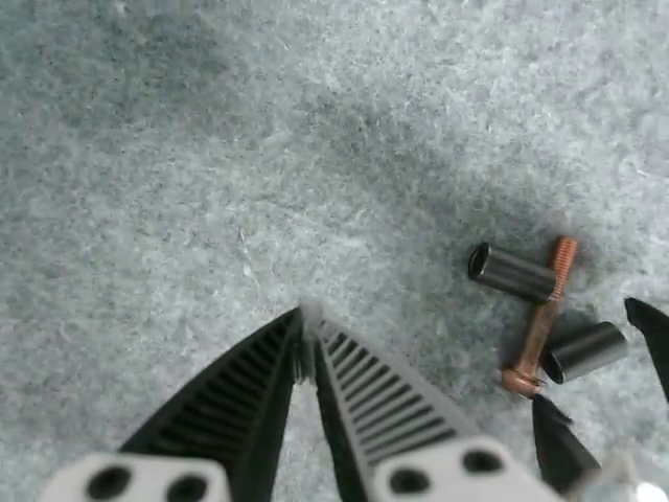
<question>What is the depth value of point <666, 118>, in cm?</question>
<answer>Roughly 22.0 cm.</answer>
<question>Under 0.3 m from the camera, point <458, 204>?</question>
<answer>Yes</answer>
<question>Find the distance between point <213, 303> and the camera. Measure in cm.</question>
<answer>About 20.1 cm from the camera.</answer>
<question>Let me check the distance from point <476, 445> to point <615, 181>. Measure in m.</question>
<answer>approx 0.188 m</answer>
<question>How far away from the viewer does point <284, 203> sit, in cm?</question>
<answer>20.3 cm from the camera.</answer>
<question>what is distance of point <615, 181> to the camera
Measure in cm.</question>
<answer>It's 21.9 cm away.</answer>
